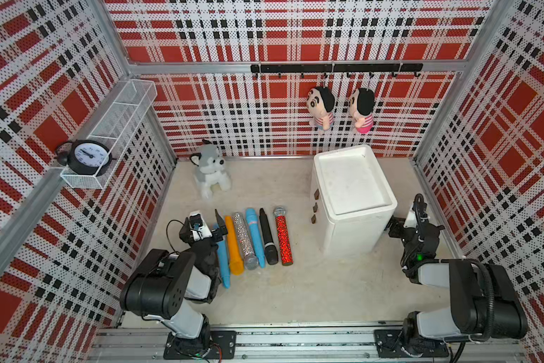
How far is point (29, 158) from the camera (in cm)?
57.9
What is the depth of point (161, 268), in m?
0.544
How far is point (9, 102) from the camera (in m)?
0.534
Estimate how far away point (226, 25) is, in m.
0.823
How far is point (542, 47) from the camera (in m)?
0.675
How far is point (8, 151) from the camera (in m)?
0.534
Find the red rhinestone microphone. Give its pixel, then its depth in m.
(284, 244), 0.929 m
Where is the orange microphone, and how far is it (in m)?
(236, 262), 0.882 m
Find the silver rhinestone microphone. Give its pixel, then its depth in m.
(250, 261), 0.869 m
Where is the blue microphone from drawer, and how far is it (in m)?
(250, 213), 1.022 m
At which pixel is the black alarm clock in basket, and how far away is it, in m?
(92, 158), 0.653 m
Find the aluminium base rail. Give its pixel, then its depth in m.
(362, 353), 0.741 m
